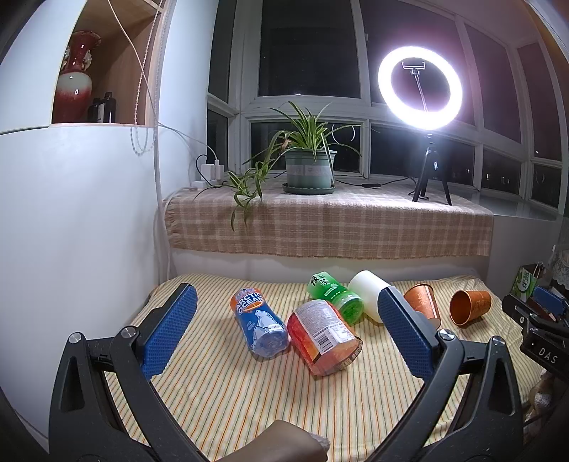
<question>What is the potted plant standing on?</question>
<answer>The potted plant is standing on the cloth-covered windowsill.</answer>
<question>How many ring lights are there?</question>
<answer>One ring light.</answer>
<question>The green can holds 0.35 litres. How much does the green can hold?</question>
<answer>The green can holds 0.35 litres.</answer>
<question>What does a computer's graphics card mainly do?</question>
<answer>A graphics card mainly produces the images shown on the screen.</answer>
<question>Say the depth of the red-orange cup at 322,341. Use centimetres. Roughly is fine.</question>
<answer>About 24 centimeters</answer>
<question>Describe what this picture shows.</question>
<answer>A gripper with blue pads is over a striped cloth holding several cans and cups, in front of a window with a plant and a lit ring light.</answer>
